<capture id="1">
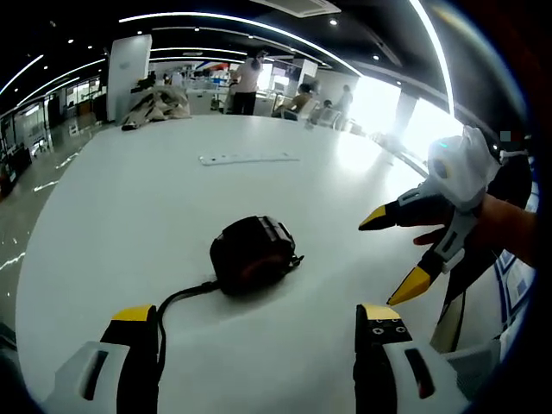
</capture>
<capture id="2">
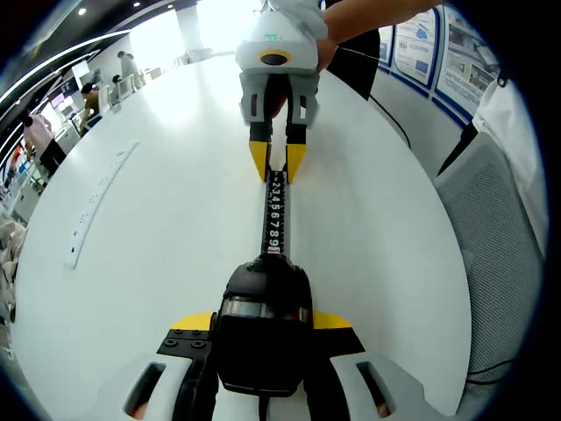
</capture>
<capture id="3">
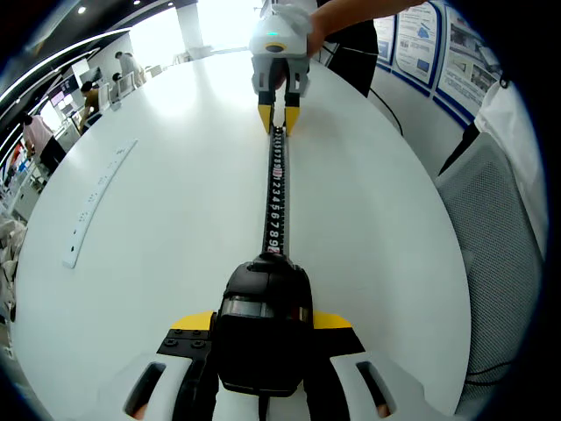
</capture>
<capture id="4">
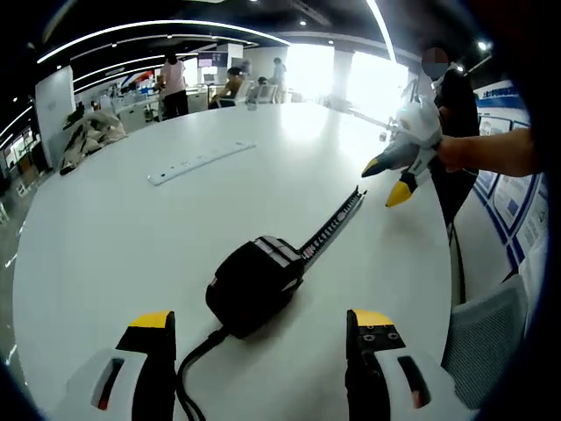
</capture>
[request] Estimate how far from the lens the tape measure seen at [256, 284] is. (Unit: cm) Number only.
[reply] 11.2
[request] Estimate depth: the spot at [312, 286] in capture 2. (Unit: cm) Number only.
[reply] 15.5
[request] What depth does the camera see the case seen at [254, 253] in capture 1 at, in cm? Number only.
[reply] 15.5
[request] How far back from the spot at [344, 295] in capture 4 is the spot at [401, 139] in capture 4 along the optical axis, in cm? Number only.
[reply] 6.5
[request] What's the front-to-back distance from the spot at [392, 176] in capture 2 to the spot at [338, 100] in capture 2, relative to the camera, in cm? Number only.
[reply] 14.8
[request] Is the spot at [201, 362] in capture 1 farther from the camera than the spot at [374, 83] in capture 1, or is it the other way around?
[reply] spot at [374, 83] in capture 1
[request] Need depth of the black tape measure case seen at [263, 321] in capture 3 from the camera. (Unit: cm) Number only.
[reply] 6.4
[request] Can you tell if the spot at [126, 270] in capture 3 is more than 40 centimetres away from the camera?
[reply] No.
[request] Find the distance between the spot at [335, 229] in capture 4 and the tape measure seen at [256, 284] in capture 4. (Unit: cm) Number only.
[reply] 18.7
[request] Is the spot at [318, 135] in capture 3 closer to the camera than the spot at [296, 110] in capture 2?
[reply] No.
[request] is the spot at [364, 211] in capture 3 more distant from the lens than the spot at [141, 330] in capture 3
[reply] Yes.
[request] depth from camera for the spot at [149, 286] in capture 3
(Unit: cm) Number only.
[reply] 15.3
